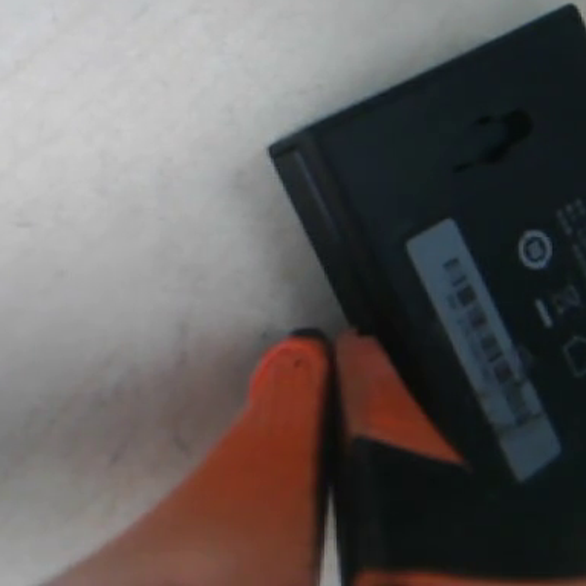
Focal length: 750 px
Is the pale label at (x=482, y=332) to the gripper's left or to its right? Looks like right.
